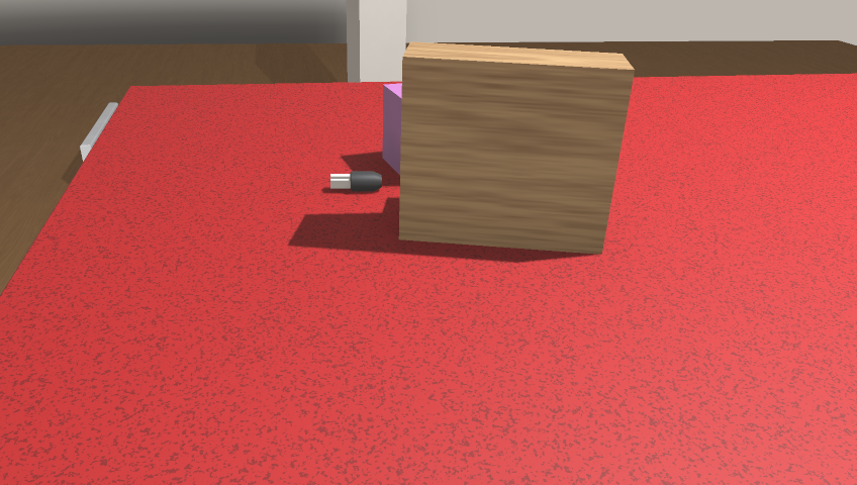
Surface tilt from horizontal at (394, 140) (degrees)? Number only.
90

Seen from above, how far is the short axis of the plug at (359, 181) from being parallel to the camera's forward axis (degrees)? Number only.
6

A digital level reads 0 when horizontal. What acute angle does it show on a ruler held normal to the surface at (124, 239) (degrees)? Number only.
90

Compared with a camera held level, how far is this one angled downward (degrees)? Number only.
28

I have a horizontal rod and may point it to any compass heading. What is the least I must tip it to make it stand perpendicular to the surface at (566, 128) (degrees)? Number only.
0

